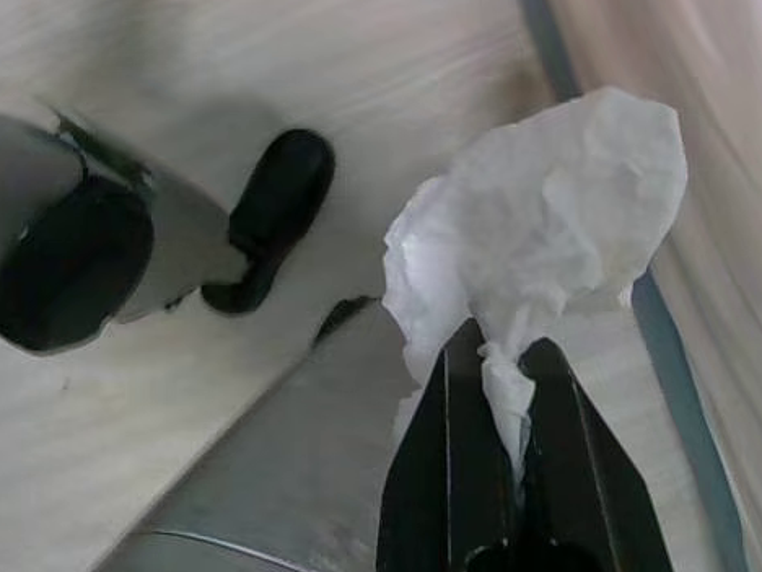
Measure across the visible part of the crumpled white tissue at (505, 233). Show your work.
Real span ≈ 3.8 cm
Edge pixels: (426, 183), (616, 305)
Span in the image = √((616 − 426)² + (305 − 183)²) = 226 px
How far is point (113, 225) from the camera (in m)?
0.29
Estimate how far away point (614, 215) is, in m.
0.10
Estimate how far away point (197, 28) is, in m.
0.63
